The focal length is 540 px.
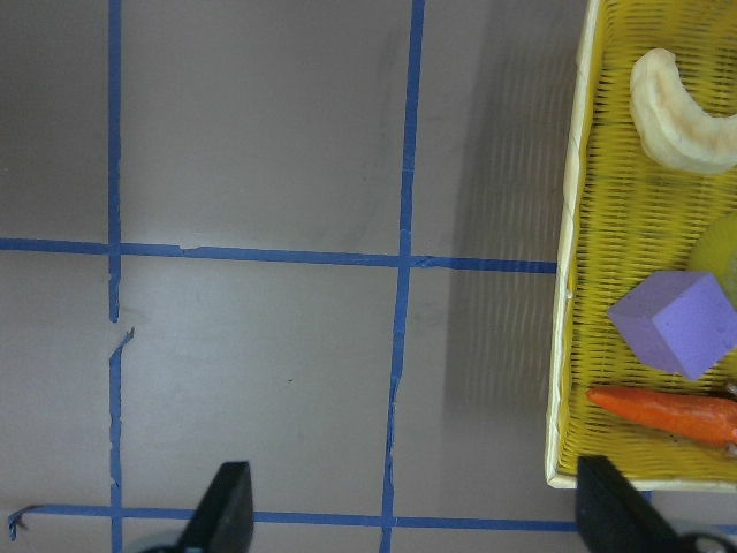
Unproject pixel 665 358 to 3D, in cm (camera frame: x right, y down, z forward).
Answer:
(22.7, 6.2, 41.1)

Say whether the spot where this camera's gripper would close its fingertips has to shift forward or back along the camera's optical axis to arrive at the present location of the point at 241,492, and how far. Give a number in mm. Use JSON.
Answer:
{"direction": "back", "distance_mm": 26}

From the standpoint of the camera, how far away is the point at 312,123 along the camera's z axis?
1.443 feet

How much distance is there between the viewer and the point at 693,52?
1.422 ft

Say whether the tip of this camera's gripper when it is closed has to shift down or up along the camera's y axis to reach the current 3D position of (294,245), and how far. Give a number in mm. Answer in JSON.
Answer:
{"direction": "up", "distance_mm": 85}

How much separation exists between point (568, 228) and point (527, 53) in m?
0.158

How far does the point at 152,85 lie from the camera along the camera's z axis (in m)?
0.434

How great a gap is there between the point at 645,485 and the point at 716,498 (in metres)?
0.146

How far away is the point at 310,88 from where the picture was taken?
0.436 meters

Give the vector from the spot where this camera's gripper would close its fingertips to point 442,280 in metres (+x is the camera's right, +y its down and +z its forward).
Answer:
(0.050, -0.056, 0.299)

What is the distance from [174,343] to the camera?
1.518 ft

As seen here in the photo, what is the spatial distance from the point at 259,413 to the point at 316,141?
0.787 ft

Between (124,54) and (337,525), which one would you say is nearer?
(124,54)

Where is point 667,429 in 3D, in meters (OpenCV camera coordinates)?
(0.248, 0.126, 0.446)

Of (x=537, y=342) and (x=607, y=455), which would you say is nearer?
(x=607, y=455)

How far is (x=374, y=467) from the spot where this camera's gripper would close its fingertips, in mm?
339

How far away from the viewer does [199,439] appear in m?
0.475

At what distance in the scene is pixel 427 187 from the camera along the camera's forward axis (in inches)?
17.67

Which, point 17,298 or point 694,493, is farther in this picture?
point 694,493

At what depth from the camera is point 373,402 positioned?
0.472m

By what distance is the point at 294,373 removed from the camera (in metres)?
0.468

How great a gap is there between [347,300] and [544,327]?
173mm

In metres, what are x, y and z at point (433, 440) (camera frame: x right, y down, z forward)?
(0.057, 0.145, 0.478)

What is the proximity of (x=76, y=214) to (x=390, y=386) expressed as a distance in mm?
304

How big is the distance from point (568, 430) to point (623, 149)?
0.777ft
